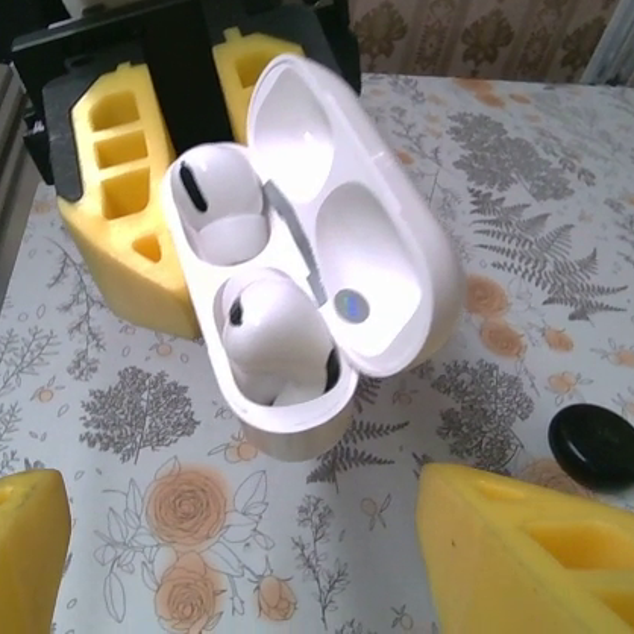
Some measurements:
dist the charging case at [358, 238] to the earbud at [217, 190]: 0.03 metres
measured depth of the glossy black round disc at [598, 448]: 0.31 metres
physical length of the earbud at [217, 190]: 0.02 metres
